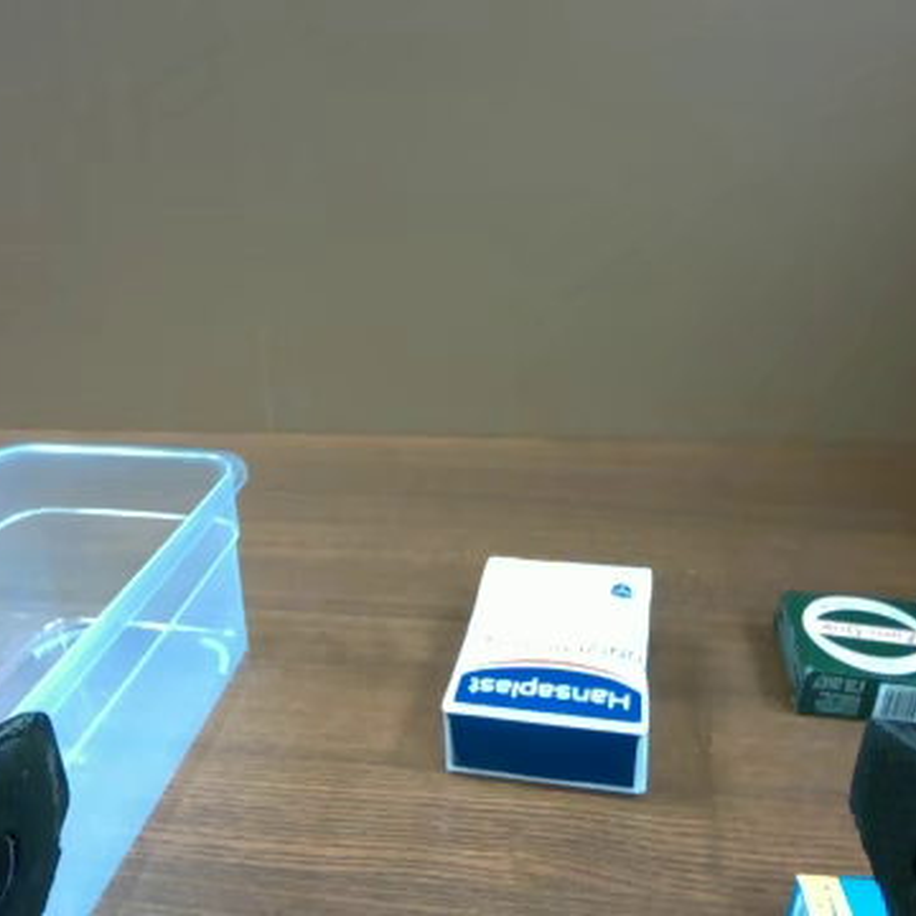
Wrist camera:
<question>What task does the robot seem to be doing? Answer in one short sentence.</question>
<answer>It seems to be picking up small boxes from the table, perhaps to put them in the plastic bin.</answer>
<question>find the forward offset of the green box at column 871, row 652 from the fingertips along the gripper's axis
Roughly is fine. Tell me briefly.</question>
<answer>The green box at column 871, row 652: 22 cm.</answer>
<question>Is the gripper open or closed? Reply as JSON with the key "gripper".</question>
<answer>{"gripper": "open"}</answer>
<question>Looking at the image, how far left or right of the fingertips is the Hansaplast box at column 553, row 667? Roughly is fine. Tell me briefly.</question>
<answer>About 3 cm right, I think.</answer>
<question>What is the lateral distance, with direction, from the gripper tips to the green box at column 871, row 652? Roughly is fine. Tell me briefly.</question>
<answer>Maybe 17 cm right.</answer>
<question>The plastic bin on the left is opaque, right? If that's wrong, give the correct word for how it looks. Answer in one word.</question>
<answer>Transparent</answer>
